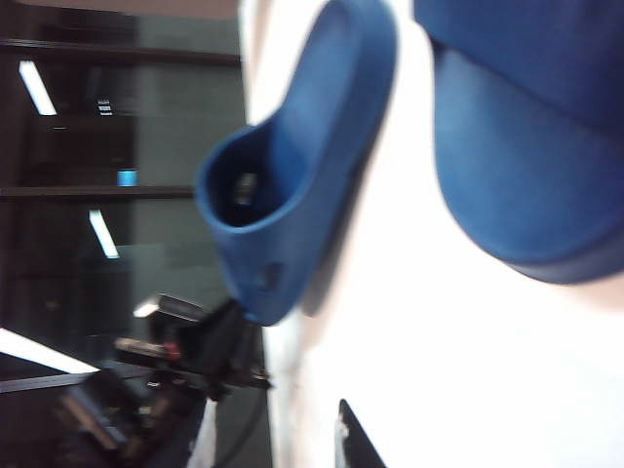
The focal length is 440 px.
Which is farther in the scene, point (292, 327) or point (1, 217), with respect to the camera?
point (1, 217)

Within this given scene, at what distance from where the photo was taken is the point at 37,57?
2918 mm

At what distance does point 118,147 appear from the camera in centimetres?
289.7

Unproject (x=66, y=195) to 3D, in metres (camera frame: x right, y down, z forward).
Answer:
(-1.525, -0.226, 2.711)

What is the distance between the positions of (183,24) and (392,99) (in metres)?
3.507

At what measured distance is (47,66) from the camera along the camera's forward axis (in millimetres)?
2929

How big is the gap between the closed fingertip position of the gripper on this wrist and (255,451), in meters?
2.655

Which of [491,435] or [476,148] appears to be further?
[491,435]

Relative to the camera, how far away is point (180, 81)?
3144mm

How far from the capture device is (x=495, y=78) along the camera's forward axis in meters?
0.124

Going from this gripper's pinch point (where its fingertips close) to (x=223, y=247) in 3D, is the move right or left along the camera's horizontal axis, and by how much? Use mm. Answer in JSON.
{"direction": "left", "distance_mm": 59}

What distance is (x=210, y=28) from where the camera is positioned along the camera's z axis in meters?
3.311

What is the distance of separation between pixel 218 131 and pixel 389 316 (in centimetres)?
304.6

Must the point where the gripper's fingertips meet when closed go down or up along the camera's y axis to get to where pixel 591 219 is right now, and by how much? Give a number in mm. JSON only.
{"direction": "up", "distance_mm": 40}

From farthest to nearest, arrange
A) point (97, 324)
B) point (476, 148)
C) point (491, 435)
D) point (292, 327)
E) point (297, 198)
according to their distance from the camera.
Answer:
point (97, 324) > point (292, 327) > point (297, 198) > point (491, 435) > point (476, 148)

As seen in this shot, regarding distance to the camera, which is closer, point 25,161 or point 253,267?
point 253,267

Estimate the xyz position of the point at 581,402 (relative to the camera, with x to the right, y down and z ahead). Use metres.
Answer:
(0.077, 0.049, 0.129)

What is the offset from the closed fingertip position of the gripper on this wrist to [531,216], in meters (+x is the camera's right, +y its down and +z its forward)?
(0.065, -0.041, 0.020)

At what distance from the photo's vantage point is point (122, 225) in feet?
9.043

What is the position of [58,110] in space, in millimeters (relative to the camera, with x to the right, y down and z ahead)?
(-1668, -787, 2873)

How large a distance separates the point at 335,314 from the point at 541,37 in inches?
10.91

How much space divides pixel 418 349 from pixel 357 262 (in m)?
0.089

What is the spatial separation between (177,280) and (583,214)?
2823 millimetres

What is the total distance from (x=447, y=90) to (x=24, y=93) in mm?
3416

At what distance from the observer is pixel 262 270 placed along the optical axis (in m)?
0.321

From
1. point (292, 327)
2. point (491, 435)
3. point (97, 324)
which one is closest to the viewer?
point (491, 435)

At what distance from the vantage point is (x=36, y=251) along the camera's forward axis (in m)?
2.596
